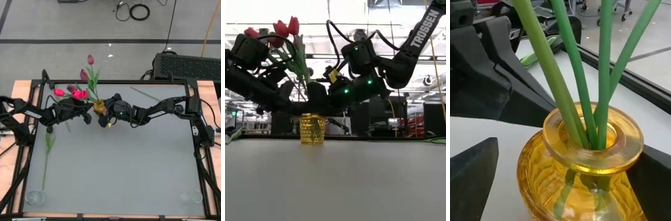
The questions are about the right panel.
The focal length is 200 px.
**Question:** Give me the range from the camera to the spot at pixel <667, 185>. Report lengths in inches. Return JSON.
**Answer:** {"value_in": 3.0}

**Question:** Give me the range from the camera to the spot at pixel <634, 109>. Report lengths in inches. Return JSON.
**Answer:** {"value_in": 10.7}

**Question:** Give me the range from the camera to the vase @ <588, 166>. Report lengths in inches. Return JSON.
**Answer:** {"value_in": 3.4}

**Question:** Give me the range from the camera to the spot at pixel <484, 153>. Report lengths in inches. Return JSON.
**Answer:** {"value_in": 3.2}

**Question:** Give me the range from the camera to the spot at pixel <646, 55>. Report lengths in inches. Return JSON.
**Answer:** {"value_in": 101.2}

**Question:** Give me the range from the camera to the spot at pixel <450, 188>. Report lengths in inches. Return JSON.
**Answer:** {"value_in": 2.3}

